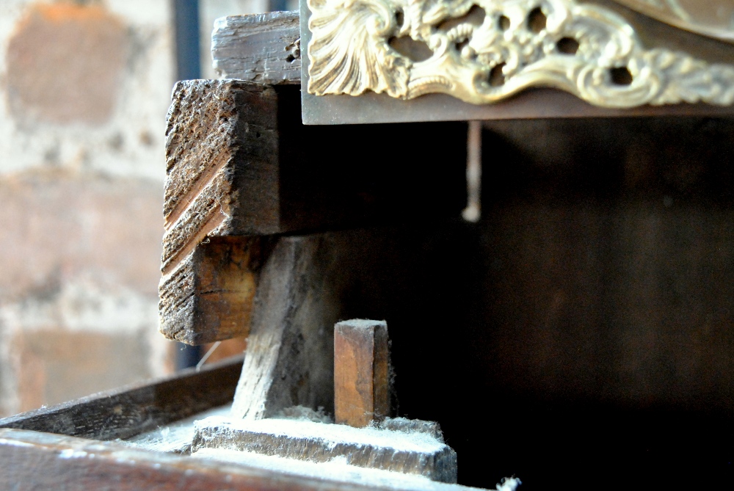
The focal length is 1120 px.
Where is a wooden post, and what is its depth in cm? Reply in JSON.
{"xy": [361, 372], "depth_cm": 52.1}
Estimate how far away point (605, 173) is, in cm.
73.5
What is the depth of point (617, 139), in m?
0.734
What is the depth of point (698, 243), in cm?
70.6
